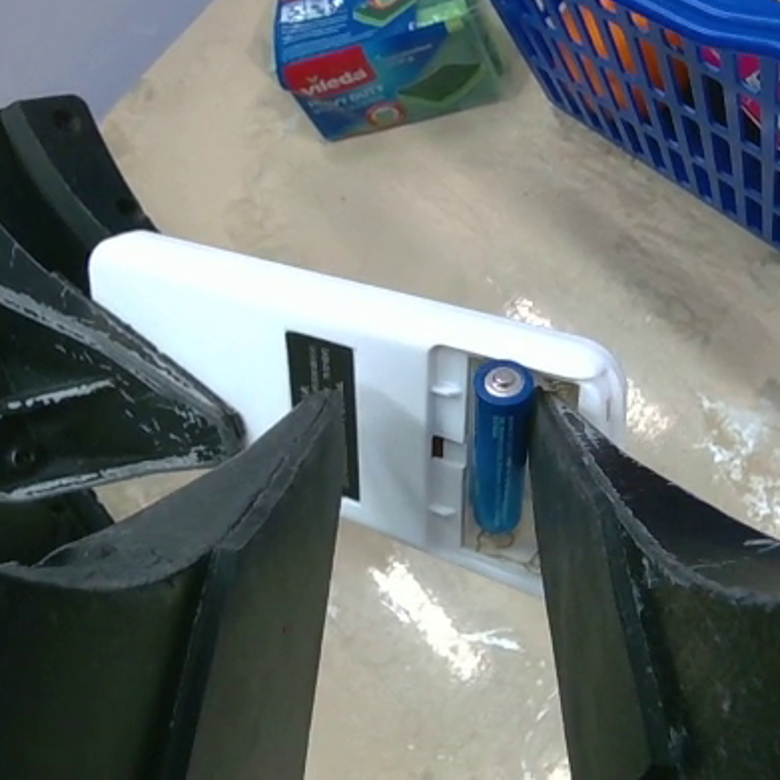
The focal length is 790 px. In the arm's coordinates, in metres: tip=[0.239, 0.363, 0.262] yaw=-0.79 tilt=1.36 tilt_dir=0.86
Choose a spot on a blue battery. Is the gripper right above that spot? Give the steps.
Blue battery: at (501, 382)
Spot straight below the gripper: (433, 407)
Offset right in the picture ≈ 0.016 m
Offset up in the picture ≈ 0.000 m
Picture right, in the arm's axes = (cos(yaw), sin(yaw)) = (cos(-0.79), sin(-0.79)) = (0.704, -0.710)
Picture up, in the arm's axes = (-sin(yaw), cos(yaw)) = (0.710, 0.704)
Move = offset right × picture right + offset up × picture up = 0.016 × (0.704, -0.710) + 0.000 × (0.710, 0.704) = (0.011, -0.011) m
Target = tip + move = (0.239, 0.363) + (0.011, -0.011) = (0.250, 0.352) m
Length of the move = √(0.011² + (-0.011)²) = 0.016 m
Lined up (within 0.02 m)? 0.016 < 0.02, so yes
